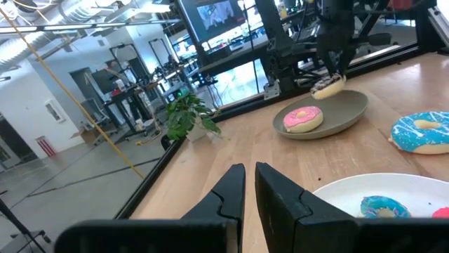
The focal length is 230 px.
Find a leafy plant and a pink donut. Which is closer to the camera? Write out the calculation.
Leafy plant: pixel (187, 111), depth ≈ 65.1 cm
Pink donut: pixel (303, 119), depth ≈ 46.2 cm
Depths: 46.2 < 65.1
Closer to the camera: pink donut
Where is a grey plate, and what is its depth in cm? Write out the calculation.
Location: (344, 107)
Endpoints: (273, 124), (366, 108)
Apparent size = sqrt((366 - 273)^2 + (124 - 108)^2) = 94 px
Real size ≈ 19.0 cm
Depth = focal length * real size / apparent size = 230 * 19.0 / 94 = 46.5 cm
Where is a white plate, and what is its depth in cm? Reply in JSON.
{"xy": [419, 192], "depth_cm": 24.5}
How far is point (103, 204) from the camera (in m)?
2.30
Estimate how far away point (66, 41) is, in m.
4.08
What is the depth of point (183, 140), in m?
0.74
